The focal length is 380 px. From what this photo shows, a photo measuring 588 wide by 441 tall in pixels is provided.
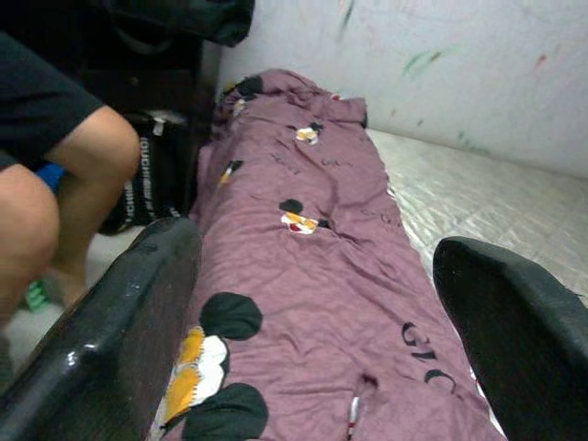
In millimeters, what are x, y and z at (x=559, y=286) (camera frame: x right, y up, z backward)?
(49, -12, -68)

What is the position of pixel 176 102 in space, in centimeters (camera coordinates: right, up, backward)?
(-32.9, 32.4, -102.4)

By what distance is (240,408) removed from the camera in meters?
0.437

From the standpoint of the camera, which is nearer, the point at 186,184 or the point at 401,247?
the point at 401,247

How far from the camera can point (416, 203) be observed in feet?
3.339

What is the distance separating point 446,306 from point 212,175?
1063 millimetres

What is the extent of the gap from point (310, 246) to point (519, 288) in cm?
65.2

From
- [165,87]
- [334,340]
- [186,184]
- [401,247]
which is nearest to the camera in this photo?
[334,340]

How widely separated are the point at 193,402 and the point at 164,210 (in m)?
0.869

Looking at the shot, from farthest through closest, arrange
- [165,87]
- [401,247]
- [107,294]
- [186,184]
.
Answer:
1. [186,184]
2. [165,87]
3. [401,247]
4. [107,294]

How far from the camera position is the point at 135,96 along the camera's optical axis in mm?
990

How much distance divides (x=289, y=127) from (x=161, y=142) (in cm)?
38.7

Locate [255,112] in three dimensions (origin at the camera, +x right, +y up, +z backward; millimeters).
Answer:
(-127, 338, -1173)

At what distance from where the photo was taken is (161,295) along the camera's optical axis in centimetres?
7.1

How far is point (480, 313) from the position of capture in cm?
8.0

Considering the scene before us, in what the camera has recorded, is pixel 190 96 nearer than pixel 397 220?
No

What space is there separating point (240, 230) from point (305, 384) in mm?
332

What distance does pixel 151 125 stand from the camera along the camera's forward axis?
3.468ft

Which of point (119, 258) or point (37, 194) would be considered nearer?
point (119, 258)

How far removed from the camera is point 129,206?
1.142 m

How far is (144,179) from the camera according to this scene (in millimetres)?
1134

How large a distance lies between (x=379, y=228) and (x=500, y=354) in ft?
2.451

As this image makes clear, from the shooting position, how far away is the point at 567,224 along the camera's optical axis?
1154 mm
